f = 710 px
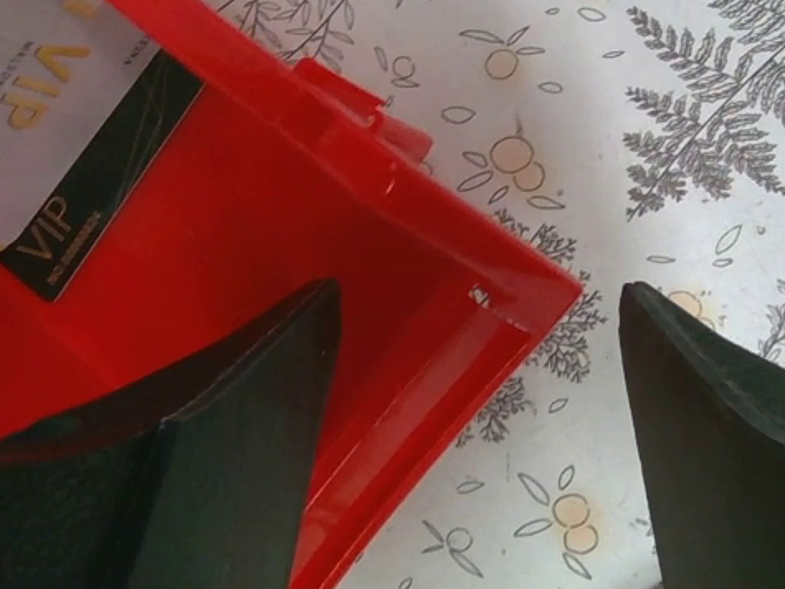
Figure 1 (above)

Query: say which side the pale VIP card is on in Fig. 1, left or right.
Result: left
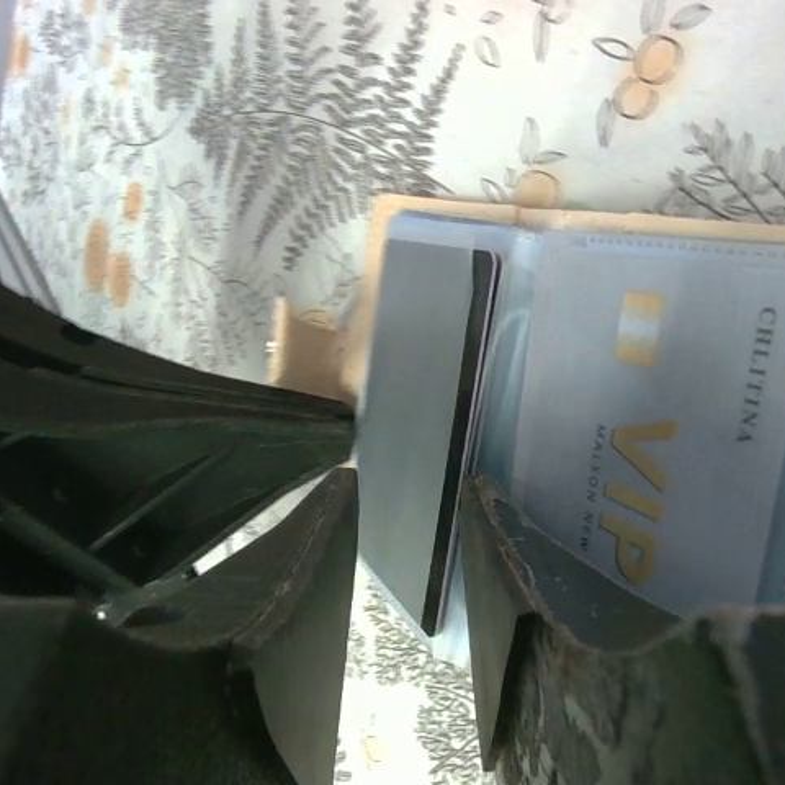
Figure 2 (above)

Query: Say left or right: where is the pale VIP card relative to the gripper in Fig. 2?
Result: right
